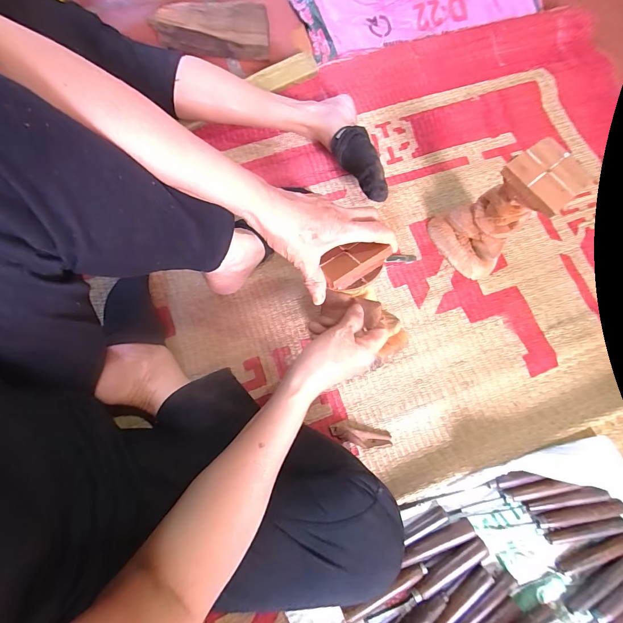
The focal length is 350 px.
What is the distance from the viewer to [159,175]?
0.280 meters

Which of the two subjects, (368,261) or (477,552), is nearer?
(368,261)

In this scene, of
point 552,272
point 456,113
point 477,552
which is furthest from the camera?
point 456,113

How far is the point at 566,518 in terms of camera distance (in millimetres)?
444

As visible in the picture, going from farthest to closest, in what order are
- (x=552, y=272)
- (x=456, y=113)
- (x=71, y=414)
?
1. (x=456, y=113)
2. (x=552, y=272)
3. (x=71, y=414)

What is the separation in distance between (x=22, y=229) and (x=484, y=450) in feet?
1.730

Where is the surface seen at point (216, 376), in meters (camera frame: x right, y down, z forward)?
(-0.130, 0.089, 0.471)

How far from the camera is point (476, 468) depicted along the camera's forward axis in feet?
1.466

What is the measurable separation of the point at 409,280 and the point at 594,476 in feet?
1.102

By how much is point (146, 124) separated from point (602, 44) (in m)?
0.833

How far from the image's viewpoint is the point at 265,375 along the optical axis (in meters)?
0.501

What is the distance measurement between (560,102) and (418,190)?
1.083 feet

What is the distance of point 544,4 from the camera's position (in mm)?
667

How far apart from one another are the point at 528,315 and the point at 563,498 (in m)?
0.250

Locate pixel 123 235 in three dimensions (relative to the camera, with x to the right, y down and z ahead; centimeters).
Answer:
(-13.2, -5.4, 24.3)

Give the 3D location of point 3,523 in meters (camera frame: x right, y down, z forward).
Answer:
(-0.172, 0.118, 0.193)

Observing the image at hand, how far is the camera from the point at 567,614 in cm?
42.0

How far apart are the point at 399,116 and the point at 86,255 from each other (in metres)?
0.573

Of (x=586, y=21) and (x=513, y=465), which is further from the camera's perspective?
(x=586, y=21)

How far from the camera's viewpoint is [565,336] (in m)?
0.515

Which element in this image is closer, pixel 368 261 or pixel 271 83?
pixel 368 261

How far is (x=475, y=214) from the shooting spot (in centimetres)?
50.4

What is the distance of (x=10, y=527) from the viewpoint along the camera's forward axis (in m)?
0.196
